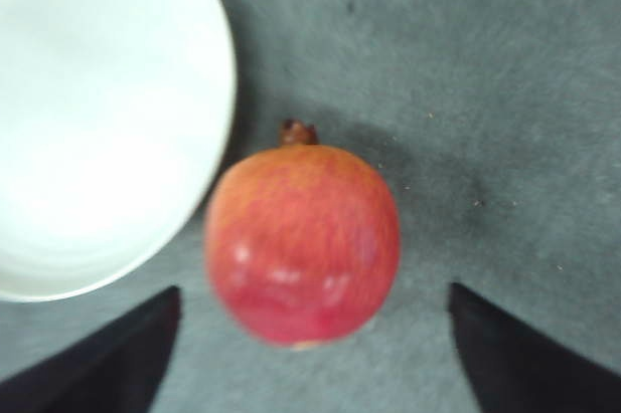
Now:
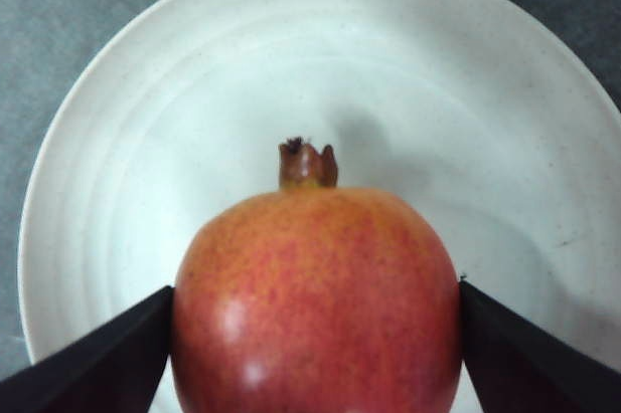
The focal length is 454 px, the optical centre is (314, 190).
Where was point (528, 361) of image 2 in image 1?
on the gripper
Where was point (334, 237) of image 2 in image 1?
moved
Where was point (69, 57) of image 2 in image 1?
out of view
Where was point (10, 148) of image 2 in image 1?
out of view
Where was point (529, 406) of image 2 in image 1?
on the gripper
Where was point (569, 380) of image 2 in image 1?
on the gripper
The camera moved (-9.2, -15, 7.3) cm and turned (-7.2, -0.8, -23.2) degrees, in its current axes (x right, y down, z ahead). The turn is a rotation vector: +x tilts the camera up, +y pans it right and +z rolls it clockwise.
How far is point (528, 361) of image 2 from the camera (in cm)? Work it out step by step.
In image 1: it moves with the camera, so can't triangulate
Depth by eye ≈ 8.6 cm
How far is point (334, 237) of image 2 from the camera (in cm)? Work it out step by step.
In image 1: it moved, so can't triangulate
Depth by eye ≈ 9.5 cm
